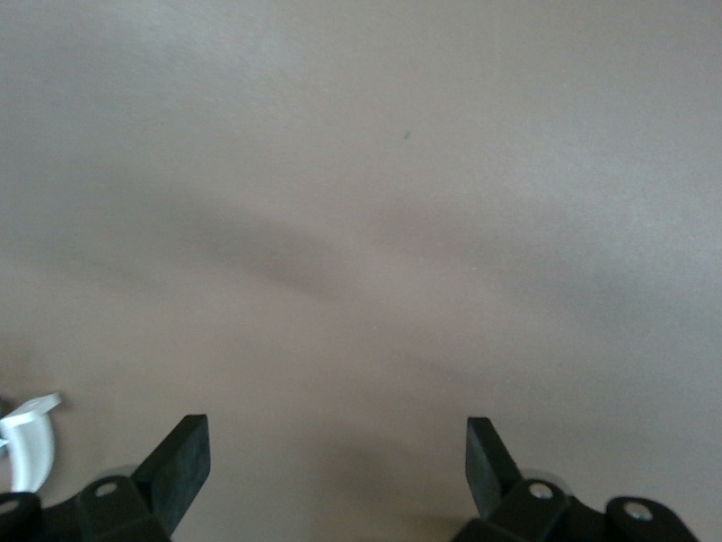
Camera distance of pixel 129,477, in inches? I'd say 4.6 inches.
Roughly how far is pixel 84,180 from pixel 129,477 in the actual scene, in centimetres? My estimate is 22.1 centimetres.
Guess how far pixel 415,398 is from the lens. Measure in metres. 0.307 metres or so.
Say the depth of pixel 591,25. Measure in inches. 9.3 inches or so.
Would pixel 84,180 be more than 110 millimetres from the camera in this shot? Yes
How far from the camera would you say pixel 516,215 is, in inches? Its depth is about 10.5 inches.
